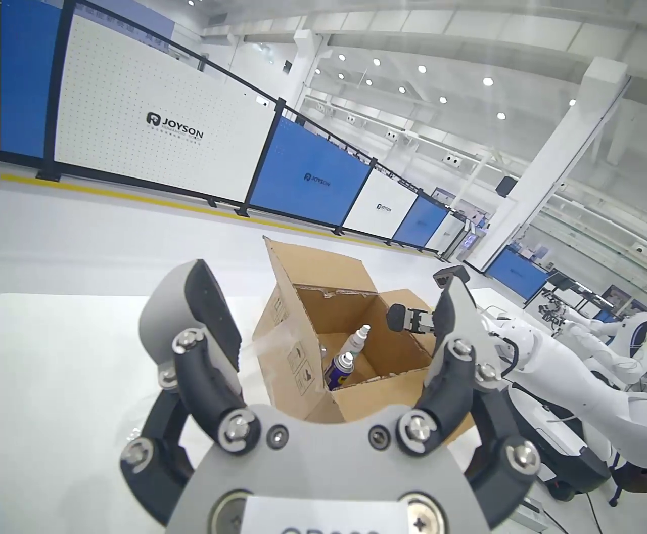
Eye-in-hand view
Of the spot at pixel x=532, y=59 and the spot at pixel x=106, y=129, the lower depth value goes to the spot at pixel x=106, y=129.
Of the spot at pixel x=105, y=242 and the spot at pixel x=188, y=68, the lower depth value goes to the spot at pixel x=105, y=242.
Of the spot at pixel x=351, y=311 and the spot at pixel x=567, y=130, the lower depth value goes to the spot at pixel x=351, y=311.
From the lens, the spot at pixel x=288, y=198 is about 9.3 ft away.
